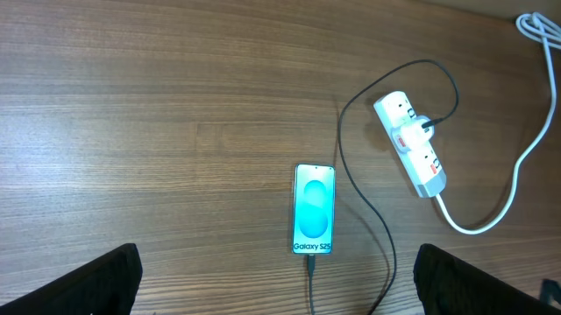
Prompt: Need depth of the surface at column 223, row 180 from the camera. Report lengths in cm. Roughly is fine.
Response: ~44 cm.

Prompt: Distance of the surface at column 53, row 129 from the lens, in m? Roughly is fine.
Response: ~0.38 m.

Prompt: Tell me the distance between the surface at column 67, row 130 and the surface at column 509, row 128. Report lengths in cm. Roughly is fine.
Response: ~85 cm.

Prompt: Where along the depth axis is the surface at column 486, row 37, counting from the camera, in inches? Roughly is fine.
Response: ~26 in.

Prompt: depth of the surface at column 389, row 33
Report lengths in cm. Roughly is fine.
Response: ~57 cm.

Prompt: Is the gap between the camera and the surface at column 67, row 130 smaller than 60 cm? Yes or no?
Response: Yes.

